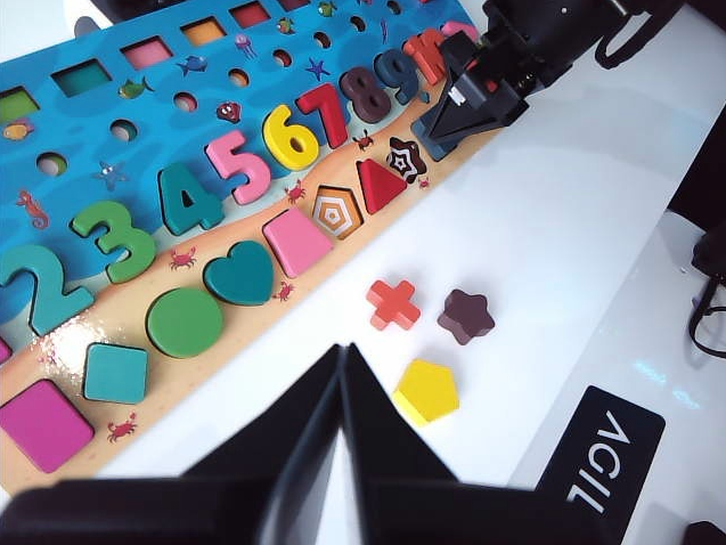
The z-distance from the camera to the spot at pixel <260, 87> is 35 centimetres.
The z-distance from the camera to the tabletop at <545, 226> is 41 centimetres.
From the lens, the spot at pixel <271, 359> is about 30 centimetres away.
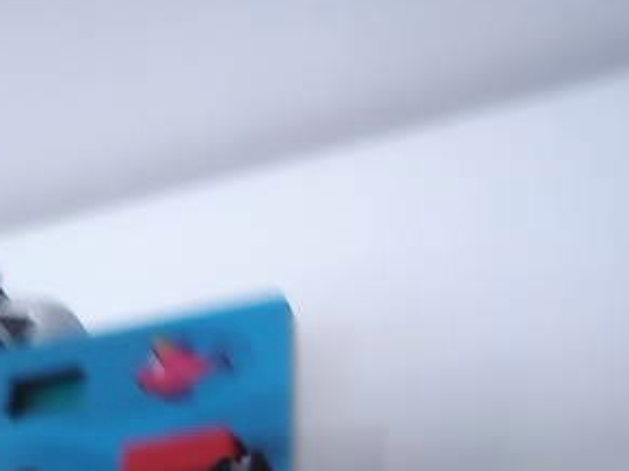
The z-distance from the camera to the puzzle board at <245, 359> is 28 centimetres.
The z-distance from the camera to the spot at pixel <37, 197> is 63 centimetres.
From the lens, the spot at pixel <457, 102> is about 58 centimetres away.
